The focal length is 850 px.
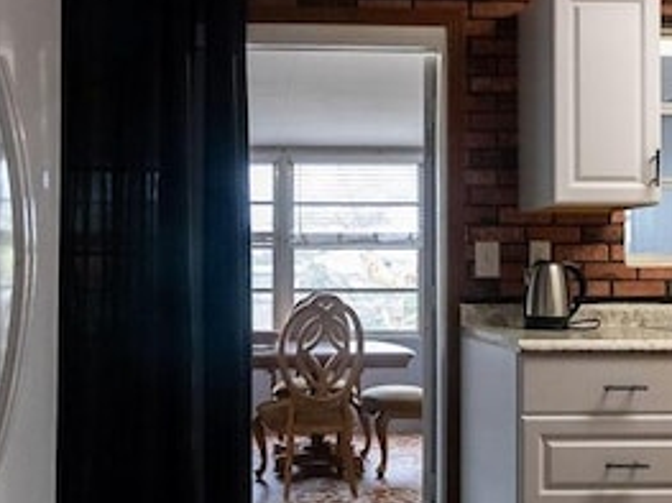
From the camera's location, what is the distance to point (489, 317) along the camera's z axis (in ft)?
9.85

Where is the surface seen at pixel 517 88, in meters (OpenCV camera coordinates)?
(0.64, -0.58, 3.09)

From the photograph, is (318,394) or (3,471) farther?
(318,394)

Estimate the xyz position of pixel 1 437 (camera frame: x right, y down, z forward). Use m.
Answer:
(-0.48, 0.27, 1.18)

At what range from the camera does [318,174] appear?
6.63 m

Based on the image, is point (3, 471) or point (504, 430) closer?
point (3, 471)

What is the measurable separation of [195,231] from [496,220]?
41.9 inches

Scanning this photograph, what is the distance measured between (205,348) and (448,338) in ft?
2.82

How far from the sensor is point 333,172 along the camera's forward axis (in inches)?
261

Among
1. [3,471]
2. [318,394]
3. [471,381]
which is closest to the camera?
[3,471]

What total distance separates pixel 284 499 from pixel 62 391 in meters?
1.60

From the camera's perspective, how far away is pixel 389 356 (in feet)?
16.9

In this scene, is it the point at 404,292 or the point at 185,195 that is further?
the point at 404,292

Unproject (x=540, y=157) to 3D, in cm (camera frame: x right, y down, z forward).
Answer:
(66, -31, 284)

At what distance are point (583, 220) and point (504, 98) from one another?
1.69 ft

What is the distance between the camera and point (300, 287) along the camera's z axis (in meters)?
6.54

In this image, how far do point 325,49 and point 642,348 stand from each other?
1.51 m

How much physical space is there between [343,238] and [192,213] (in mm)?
3798

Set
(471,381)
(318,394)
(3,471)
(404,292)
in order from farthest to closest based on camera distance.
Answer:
(404,292)
(318,394)
(471,381)
(3,471)

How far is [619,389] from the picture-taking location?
95.5 inches

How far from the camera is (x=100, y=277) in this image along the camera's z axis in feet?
9.30

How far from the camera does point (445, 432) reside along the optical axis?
3.03 meters

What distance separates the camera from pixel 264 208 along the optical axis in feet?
21.3
